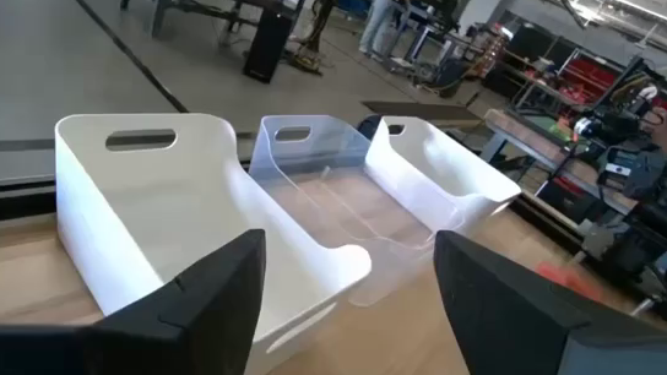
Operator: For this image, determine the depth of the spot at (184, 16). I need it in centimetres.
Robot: 407.5 cm
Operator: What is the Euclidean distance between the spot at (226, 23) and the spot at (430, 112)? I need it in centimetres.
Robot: 241.6 cm
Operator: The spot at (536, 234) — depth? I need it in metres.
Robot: 0.691 m
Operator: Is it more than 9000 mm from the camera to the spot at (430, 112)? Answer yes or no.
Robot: no
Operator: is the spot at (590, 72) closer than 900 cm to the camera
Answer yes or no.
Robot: yes
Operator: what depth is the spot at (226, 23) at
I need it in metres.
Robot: 4.118 m
